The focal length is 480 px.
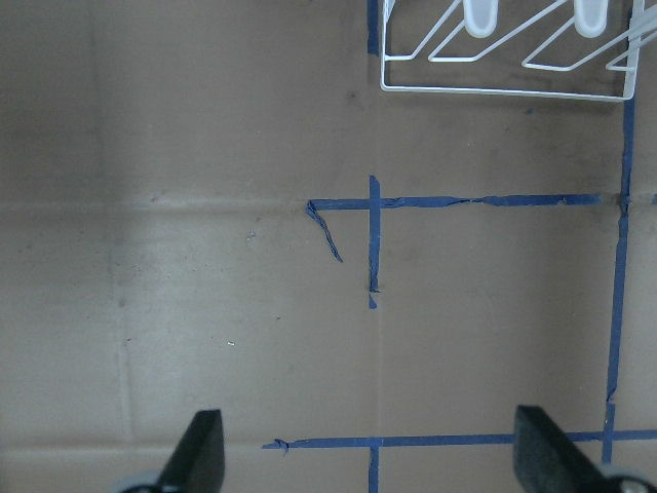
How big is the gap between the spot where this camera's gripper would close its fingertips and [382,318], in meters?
0.308

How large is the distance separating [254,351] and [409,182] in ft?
0.728

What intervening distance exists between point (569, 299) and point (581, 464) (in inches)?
15.55

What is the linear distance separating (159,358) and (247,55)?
299 millimetres

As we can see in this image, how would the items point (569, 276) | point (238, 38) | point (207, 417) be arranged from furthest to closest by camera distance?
point (569, 276)
point (238, 38)
point (207, 417)

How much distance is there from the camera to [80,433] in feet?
1.566

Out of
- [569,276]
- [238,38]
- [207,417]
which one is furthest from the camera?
[569,276]

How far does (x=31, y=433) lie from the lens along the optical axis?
0.477 metres

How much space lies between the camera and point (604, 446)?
0.486 metres

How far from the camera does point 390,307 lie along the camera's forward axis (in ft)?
1.523

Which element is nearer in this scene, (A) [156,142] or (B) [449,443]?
(A) [156,142]

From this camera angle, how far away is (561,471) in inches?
4.52

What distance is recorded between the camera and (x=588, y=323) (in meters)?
0.469

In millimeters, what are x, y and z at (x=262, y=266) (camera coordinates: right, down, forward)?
(-65, 19, 457)

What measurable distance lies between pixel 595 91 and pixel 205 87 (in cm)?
35.8

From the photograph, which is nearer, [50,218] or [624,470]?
[50,218]

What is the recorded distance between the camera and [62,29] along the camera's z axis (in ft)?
1.396

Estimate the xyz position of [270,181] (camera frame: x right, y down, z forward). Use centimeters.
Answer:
(-5.6, -6.1, 44.6)

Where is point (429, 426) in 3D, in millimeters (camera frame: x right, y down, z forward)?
(100, 182, 481)

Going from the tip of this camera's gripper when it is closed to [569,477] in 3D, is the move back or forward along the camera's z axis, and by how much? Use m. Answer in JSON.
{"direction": "back", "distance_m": 0.049}

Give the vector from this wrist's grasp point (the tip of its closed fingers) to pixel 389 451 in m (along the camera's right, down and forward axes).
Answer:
(0.048, 0.150, 0.324)

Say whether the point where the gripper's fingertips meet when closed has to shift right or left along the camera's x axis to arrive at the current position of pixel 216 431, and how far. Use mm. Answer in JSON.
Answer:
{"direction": "left", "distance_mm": 45}

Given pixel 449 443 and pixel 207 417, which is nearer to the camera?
pixel 207 417

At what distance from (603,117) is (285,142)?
29.6 centimetres

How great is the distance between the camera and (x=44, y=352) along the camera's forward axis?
0.465 meters

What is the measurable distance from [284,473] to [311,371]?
0.371 feet

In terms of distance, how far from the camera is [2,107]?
0.434m
